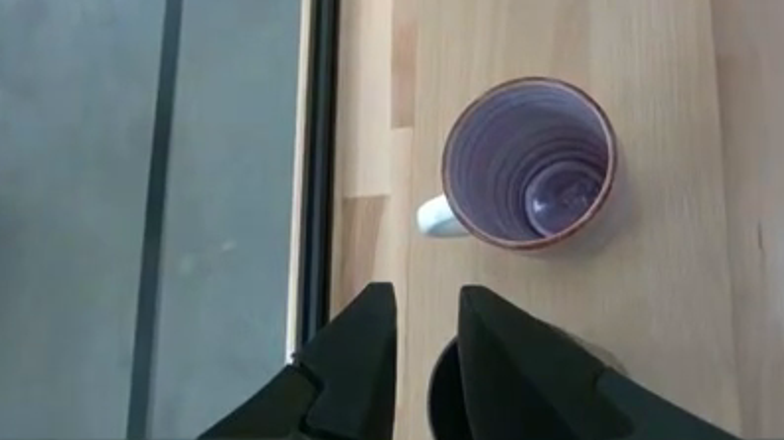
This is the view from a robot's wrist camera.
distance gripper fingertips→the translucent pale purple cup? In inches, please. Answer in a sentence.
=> Distance from the claw tips to the translucent pale purple cup is estimated at 11.1 in.
